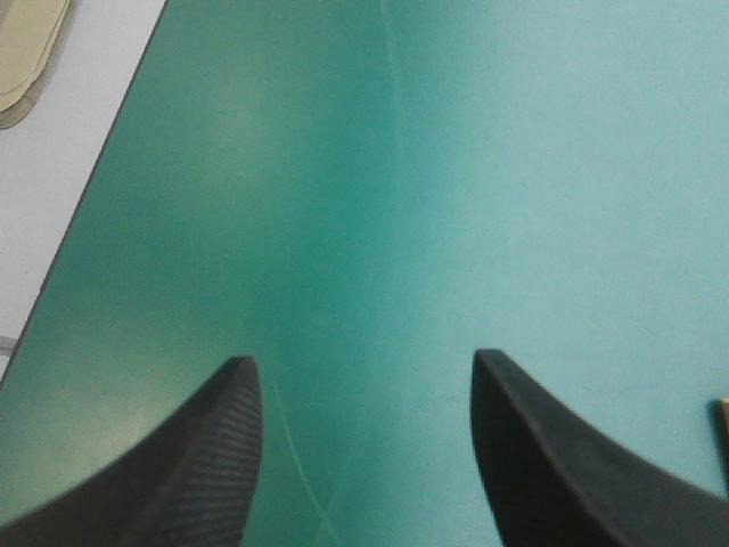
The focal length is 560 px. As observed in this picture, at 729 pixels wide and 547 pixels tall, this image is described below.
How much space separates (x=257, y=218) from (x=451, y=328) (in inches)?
5.40

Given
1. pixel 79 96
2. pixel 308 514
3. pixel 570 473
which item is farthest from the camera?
pixel 79 96

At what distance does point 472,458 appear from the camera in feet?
1.011

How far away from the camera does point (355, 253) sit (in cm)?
34.6

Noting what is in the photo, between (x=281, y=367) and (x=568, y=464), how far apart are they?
0.864 ft

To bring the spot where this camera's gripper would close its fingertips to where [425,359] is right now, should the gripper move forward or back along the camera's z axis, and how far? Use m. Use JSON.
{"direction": "forward", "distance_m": 0.206}

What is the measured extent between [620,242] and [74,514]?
1.125ft

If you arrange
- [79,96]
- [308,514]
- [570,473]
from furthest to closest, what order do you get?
[79,96]
[308,514]
[570,473]

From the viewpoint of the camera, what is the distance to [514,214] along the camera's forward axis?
13.94 inches

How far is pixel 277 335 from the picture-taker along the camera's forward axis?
0.330 m

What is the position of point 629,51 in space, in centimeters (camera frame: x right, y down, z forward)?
(18.6, -13.4, 39.3)

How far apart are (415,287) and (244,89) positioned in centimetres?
17.9

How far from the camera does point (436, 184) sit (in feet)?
1.185

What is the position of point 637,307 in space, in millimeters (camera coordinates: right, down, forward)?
(163, 36, 335)

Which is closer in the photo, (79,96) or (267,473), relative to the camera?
(267,473)

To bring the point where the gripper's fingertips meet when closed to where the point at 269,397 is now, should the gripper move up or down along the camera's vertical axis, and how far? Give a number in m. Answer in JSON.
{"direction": "down", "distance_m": 0.054}

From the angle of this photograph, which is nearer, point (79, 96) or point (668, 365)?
point (668, 365)

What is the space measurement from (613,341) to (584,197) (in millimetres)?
91

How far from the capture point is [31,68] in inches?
55.27

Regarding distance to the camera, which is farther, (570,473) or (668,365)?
(668,365)

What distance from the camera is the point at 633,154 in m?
0.367

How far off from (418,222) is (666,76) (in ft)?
0.661

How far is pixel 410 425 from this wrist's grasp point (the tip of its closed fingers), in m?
0.207

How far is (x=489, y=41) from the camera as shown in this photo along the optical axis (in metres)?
0.396

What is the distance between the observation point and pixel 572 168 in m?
0.364

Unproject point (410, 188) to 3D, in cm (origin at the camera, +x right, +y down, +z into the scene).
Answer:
(3.2, -3.6, 36.0)

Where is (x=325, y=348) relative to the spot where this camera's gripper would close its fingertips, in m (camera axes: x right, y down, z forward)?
(-0.022, 0.028, 0.208)
